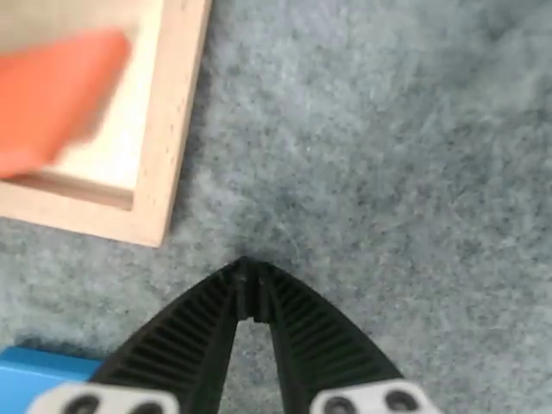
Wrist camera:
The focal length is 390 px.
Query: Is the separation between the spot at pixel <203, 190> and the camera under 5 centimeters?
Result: Nope.
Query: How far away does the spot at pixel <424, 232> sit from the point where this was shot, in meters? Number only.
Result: 0.116
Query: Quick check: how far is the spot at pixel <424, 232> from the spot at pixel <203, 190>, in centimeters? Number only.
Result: 6.6
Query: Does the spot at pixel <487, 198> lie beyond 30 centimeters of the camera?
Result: Nope.
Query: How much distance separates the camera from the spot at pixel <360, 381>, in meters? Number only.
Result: 0.080
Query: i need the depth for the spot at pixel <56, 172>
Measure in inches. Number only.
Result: 4.2
